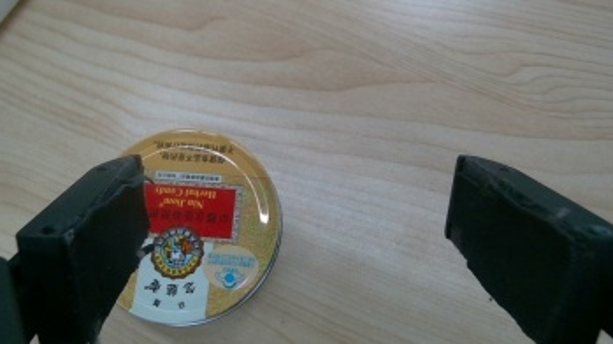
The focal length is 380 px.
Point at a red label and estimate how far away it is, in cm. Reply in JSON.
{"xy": [197, 207], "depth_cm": 13.6}
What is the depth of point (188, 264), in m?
0.13
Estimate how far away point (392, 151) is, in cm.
16.7
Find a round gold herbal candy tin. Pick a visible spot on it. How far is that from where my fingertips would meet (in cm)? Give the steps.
Where the fingertips would meet: pixel (296, 176), depth ≈ 11.2 cm
Round gold herbal candy tin: pixel (211, 246), depth ≈ 13.1 cm
Ahead = object depth − fingertip depth = 13.1 − 11.2 = 1.9 cm
Right of the fingertips ≈ -2.8 cm
Down from the fingertips ≈ 2.5 cm
Distance = √(ahead² + right² + down²) = √(1.9² + (-2.8)² + 2.5²) = 4.2 cm
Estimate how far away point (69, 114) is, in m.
0.18
